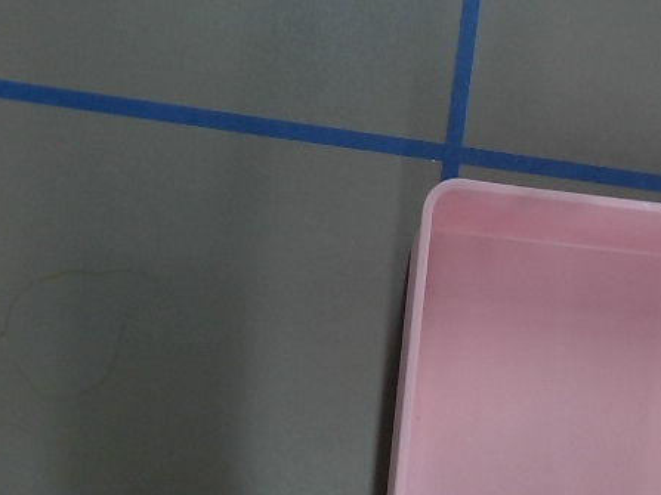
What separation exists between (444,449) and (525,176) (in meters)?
0.163

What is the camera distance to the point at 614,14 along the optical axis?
39.6cm

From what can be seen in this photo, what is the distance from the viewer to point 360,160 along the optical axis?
391 mm

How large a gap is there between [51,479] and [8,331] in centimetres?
8.3

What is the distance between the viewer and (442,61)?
0.394m

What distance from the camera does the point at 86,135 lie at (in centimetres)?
39.2

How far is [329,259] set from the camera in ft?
1.269

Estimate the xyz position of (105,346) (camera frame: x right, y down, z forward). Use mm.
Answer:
(-122, 54, 384)

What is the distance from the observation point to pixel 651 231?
329 mm

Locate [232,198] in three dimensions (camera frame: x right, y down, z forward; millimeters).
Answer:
(-54, -27, 389)

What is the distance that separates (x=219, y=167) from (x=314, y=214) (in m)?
0.059

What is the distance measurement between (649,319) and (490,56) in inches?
7.06

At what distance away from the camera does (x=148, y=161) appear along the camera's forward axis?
1.282 feet

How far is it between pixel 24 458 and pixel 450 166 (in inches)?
11.17

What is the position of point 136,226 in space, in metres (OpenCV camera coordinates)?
(-0.106, -0.011, 0.388)

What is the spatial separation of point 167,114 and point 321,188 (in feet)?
0.309

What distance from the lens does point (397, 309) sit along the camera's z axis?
0.384m

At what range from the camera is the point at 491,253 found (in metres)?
0.385
